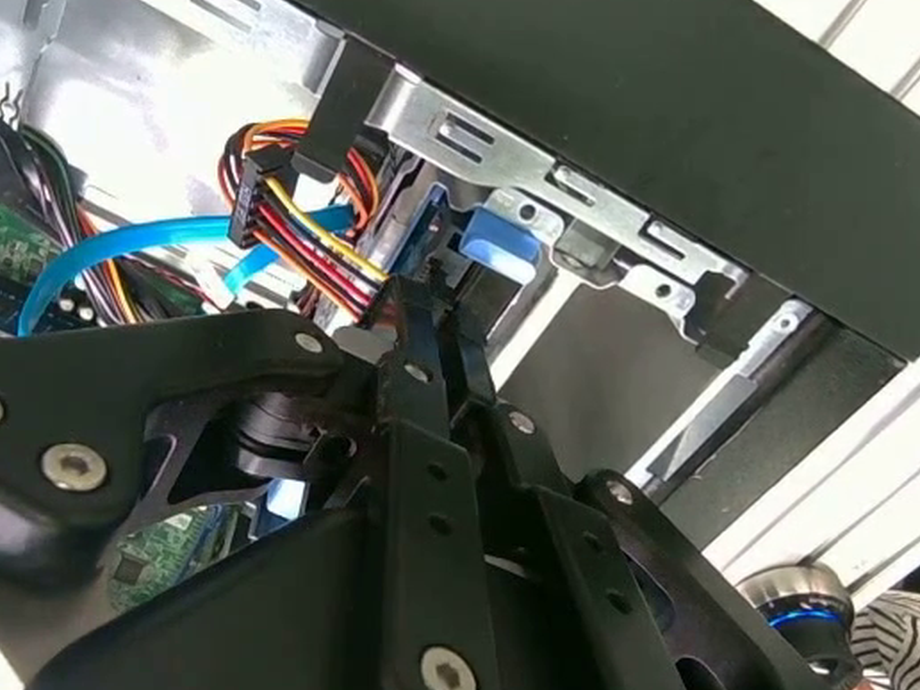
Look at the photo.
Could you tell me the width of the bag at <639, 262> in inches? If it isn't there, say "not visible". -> not visible
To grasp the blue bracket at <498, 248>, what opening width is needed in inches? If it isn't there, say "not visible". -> 0.4 in
